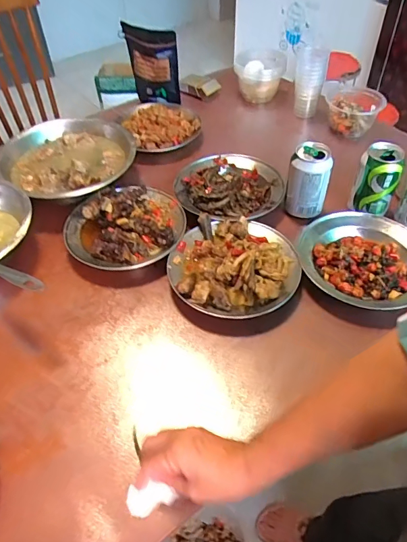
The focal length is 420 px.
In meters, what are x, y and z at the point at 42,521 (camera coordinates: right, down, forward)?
(-0.163, 0.253, 0.419)

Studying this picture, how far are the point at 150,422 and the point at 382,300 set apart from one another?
1.142 feet

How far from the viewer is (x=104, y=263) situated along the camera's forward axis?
63.3 centimetres

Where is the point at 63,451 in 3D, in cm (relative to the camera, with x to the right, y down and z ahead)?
(-15.7, 20.1, 46.4)

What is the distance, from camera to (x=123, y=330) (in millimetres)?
572

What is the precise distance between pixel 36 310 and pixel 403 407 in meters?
0.476

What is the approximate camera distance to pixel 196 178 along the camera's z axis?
750 millimetres

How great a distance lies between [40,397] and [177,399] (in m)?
0.167

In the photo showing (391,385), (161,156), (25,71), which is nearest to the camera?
(391,385)

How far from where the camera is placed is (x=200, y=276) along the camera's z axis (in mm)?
577

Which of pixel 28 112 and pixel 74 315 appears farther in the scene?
pixel 28 112

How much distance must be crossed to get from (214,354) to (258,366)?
0.058 meters

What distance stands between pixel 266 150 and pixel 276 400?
0.586 m

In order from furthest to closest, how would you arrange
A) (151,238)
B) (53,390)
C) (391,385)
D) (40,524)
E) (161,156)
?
(161,156) > (151,238) > (53,390) > (40,524) > (391,385)

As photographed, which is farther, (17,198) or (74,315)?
(17,198)

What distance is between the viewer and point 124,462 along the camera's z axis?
45.0 centimetres

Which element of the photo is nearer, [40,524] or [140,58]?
[40,524]

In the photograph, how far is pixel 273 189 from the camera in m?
0.744

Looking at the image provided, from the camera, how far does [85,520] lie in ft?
1.373

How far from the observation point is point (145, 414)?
0.489 metres

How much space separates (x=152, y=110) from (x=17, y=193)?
1.132 ft

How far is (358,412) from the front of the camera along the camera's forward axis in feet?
1.115

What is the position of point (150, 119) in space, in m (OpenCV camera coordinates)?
(-0.110, -0.312, 0.855)
